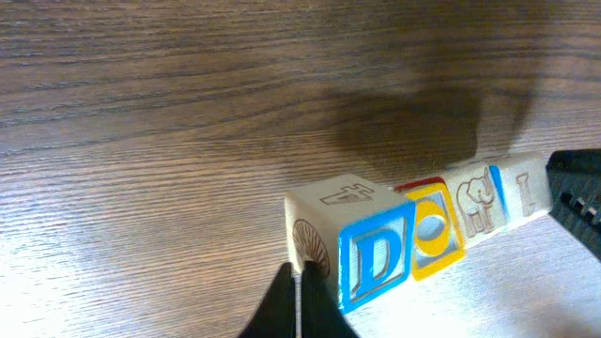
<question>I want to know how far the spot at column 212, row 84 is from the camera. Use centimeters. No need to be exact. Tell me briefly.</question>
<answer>The distance between the lens and the spot at column 212, row 84 is 12cm.</answer>
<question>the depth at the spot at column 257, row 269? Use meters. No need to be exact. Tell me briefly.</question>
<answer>The distance between the lens and the spot at column 257, row 269 is 0.16m.</answer>
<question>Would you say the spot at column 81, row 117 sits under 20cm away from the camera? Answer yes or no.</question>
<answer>Yes</answer>
